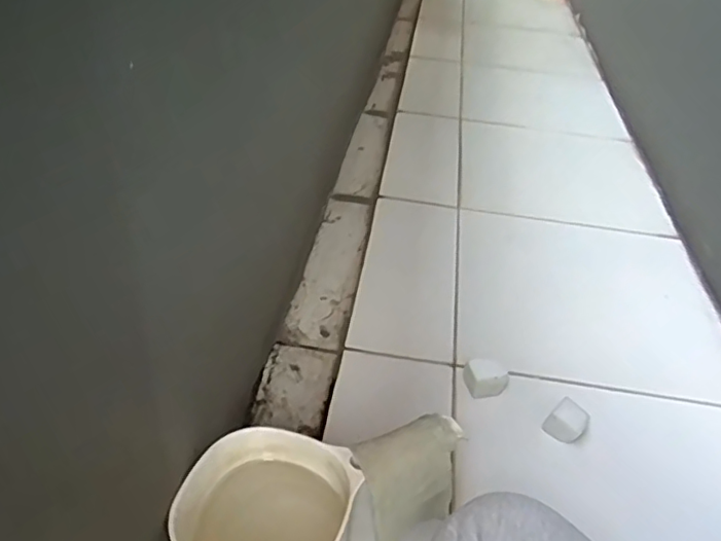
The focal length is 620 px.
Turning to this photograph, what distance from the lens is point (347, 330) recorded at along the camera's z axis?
2.805ft

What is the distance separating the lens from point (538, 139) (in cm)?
142.5

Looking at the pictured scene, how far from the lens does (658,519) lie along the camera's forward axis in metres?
0.675

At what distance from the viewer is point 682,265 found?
3.262 feet

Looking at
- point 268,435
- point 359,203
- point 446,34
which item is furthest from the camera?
point 446,34

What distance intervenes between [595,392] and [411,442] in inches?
13.41

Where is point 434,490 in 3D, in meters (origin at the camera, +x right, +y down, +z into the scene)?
(0.068, 0.200, 0.564)

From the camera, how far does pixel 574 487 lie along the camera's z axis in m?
0.692

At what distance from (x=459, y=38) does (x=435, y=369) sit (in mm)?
1246

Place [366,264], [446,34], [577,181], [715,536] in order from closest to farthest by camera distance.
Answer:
1. [715,536]
2. [366,264]
3. [577,181]
4. [446,34]

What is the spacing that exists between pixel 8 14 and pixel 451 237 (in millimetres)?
909

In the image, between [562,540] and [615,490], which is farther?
[615,490]

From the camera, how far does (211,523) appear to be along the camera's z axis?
571 millimetres

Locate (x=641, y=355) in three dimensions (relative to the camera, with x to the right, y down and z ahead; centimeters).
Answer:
(43.6, 13.2, 96.3)

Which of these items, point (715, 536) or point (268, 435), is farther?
point (715, 536)

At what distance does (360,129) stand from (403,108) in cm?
14.5

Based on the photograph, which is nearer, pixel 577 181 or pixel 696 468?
pixel 696 468

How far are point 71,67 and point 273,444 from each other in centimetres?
96.0

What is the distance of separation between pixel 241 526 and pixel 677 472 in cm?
49.2

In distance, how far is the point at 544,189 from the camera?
1.405 meters

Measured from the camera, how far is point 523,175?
1.444 meters

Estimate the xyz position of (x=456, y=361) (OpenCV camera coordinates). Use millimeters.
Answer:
(125, 119, 809)

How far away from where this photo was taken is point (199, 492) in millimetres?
554
